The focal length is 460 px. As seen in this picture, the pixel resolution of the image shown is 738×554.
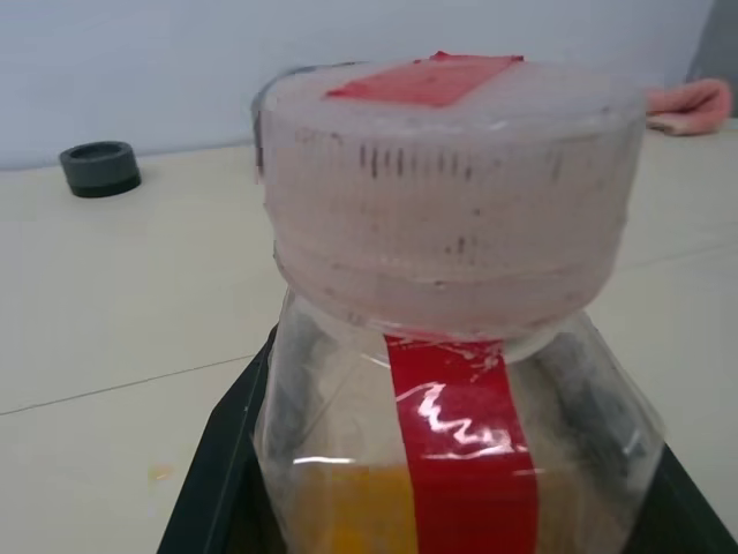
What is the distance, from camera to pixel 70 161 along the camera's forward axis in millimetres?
396

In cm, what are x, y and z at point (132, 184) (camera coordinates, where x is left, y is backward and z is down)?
(22.5, -42.7, -9.2)

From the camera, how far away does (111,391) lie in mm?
221

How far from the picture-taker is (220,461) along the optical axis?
0.063 metres

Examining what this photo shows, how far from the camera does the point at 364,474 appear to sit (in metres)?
0.066

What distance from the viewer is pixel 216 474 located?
0.061 m

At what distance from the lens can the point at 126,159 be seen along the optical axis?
41.6 cm

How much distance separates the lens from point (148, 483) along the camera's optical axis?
18.2cm

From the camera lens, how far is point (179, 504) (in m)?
0.057

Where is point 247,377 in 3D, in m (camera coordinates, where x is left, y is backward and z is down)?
(0.020, -0.074, 0.016)

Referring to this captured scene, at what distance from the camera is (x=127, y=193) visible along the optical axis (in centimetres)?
42.2
